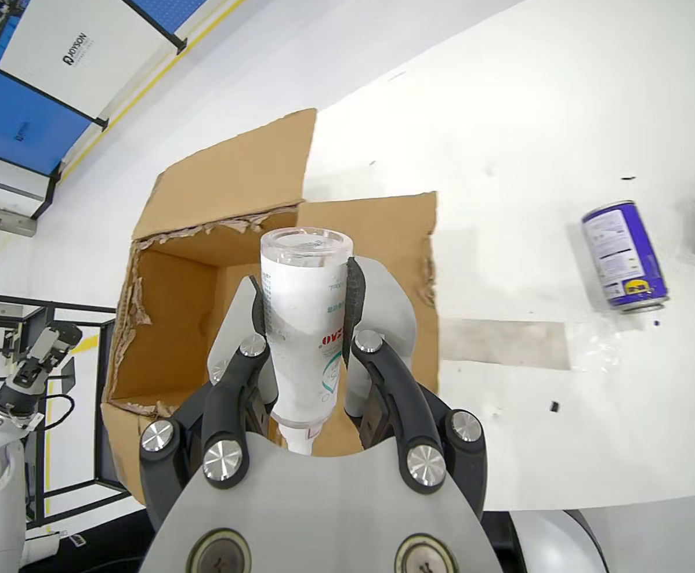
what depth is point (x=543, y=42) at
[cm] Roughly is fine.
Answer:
34
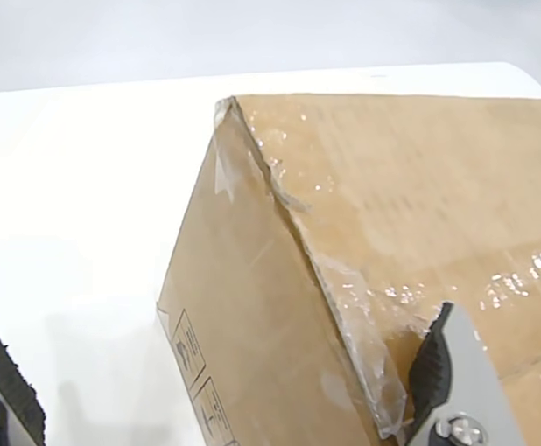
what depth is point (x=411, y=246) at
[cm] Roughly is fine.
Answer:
15
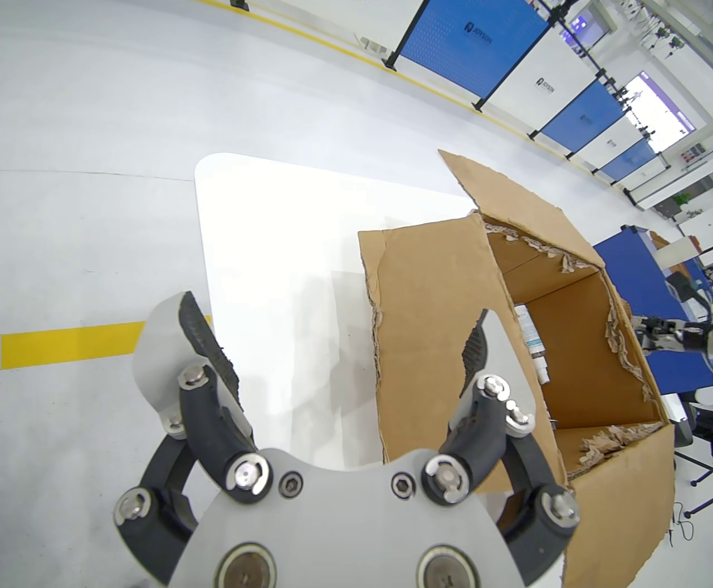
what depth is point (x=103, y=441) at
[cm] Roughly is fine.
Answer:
65
